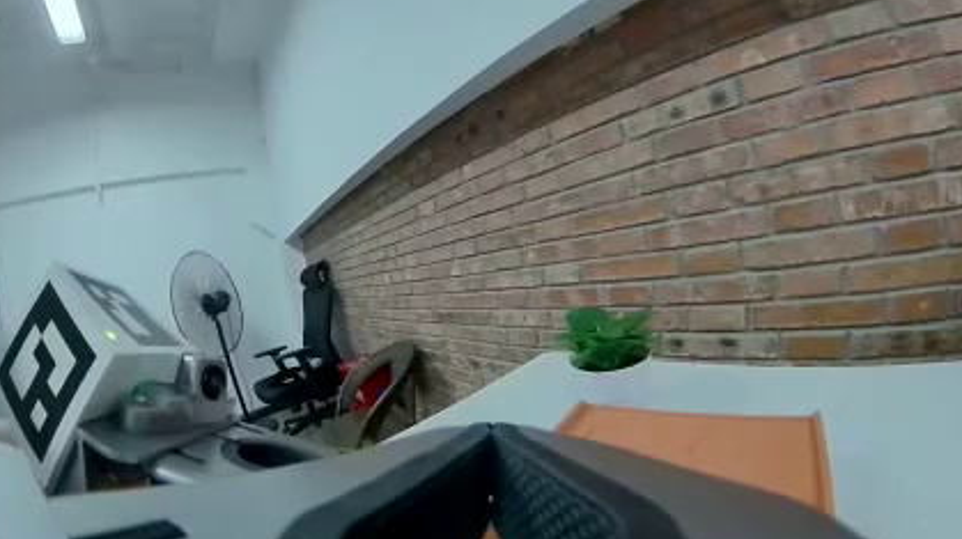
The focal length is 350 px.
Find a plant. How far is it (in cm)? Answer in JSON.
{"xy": [607, 340], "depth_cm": 41.0}
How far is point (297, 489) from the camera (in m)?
0.057
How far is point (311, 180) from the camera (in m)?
1.899
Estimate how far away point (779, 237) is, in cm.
51.5
